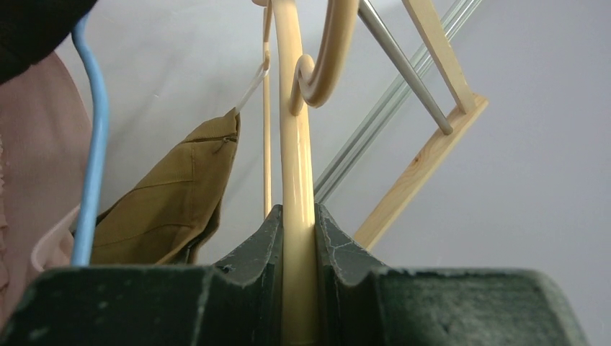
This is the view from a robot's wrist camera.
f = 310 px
How far off is the spot at pixel column 435, row 163 from whoever took this picture in m? In camera coordinates, the spot at pixel column 435, row 163 has a depth of 0.336 m.
Which has more distance from the camera: the spot at pixel column 552, row 75 or the spot at pixel column 215, row 35? Between the spot at pixel column 215, row 35 and the spot at pixel column 552, row 75, the one lying at greater depth is the spot at pixel column 552, row 75.
Depth estimate for the spot at pixel column 166, row 62, please. Answer in m. From where the picture was taken, the spot at pixel column 166, row 62 is about 0.367 m away.
